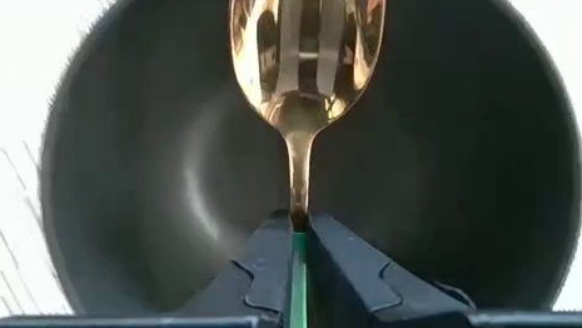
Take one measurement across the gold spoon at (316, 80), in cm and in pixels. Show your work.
Actual size ≈ 3.2 cm
Endpoints: (238, 80), (368, 80)
Apparent size = 368 - 238 = 130 px
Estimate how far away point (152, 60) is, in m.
0.132
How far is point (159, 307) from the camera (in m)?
0.145
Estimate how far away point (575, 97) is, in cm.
17.6
